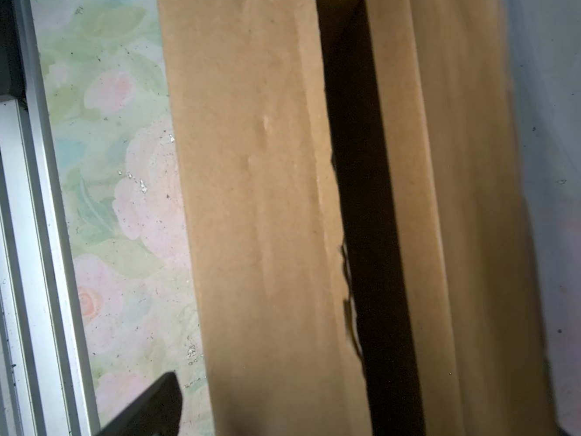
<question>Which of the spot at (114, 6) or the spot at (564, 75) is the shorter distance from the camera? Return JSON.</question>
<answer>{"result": "spot at (564, 75)"}</answer>
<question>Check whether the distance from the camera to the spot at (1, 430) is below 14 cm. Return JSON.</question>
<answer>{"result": false}</answer>
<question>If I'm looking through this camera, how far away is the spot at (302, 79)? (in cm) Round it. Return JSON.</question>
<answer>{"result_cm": 9}</answer>
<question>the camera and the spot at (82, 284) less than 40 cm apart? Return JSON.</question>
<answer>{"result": true}</answer>
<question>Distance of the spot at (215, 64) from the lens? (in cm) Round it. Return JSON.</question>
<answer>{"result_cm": 9}</answer>
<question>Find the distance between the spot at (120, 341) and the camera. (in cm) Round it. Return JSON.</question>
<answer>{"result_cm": 27}</answer>
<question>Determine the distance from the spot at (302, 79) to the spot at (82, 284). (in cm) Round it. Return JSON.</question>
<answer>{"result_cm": 28}</answer>
